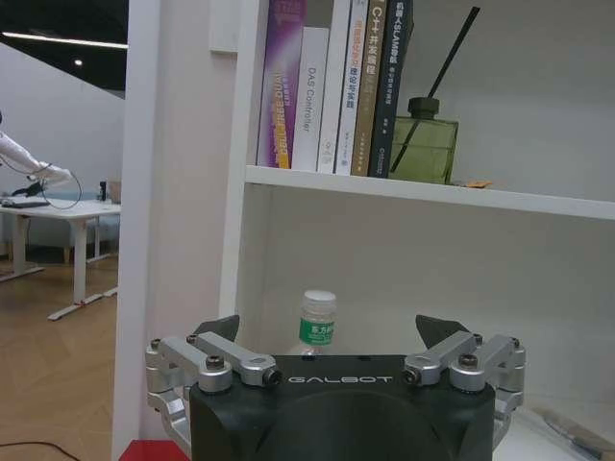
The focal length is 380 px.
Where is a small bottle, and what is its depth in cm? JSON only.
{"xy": [319, 307], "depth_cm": 44.1}
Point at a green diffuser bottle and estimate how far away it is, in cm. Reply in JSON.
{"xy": [421, 158], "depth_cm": 50.9}
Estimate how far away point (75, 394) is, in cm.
178.1
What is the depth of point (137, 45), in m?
0.617
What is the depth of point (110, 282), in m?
3.451
